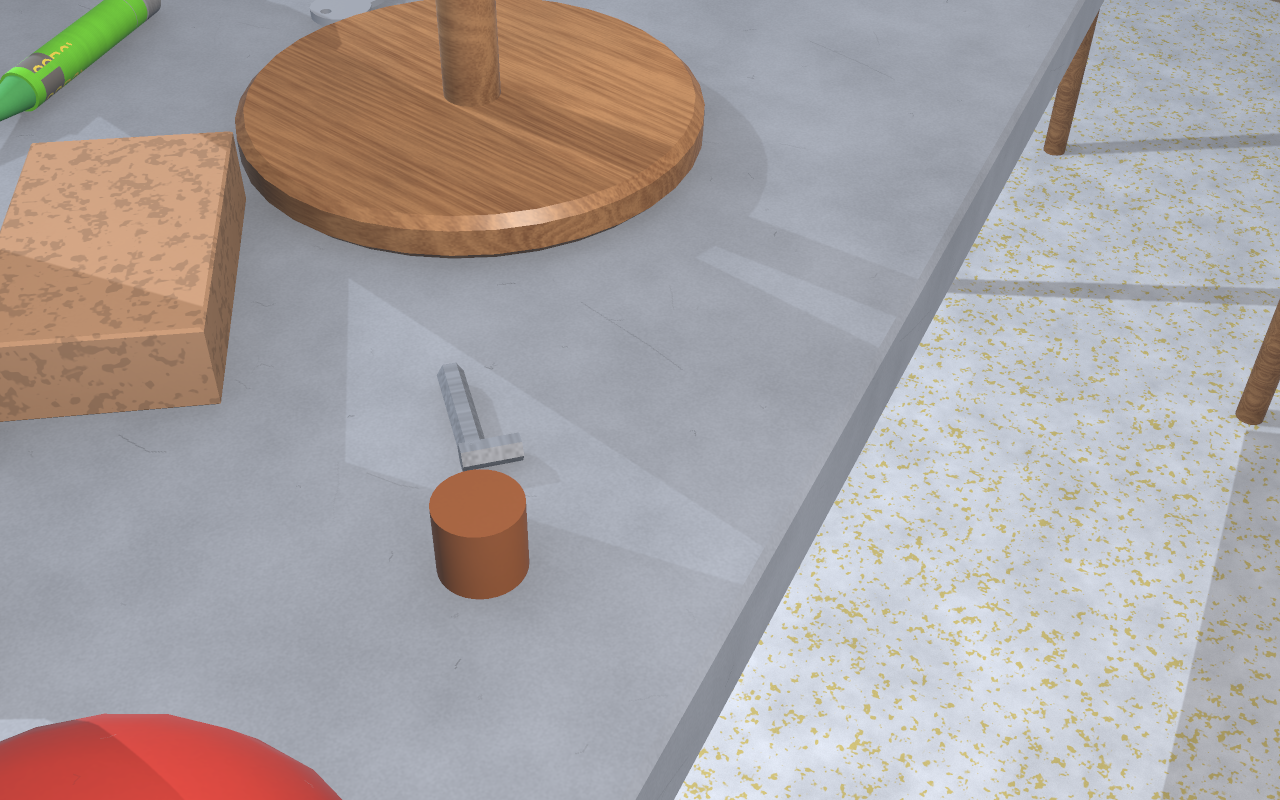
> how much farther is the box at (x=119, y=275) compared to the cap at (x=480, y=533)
0.057 metres.
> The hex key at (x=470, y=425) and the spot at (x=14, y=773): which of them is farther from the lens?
The hex key at (x=470, y=425).
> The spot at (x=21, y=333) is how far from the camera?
0.321 metres.
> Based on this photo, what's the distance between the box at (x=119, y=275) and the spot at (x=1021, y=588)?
1.048 metres.
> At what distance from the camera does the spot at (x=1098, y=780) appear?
1.101 metres.
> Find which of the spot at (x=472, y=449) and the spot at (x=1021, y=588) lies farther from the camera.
The spot at (x=1021, y=588).
